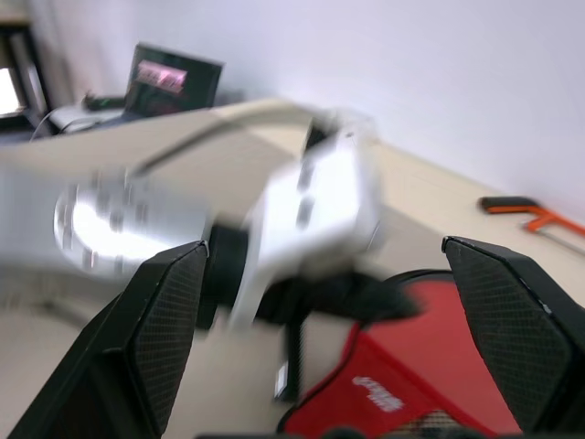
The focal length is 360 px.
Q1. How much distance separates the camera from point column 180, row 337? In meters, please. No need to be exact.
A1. 0.08 m

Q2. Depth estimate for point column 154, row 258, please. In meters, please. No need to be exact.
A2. 0.08 m

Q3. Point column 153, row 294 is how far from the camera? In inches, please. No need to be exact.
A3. 3 in

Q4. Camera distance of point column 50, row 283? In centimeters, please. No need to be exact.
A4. 16 cm

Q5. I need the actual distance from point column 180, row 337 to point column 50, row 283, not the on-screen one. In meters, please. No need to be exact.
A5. 0.11 m

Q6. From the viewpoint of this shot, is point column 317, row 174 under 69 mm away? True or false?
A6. false

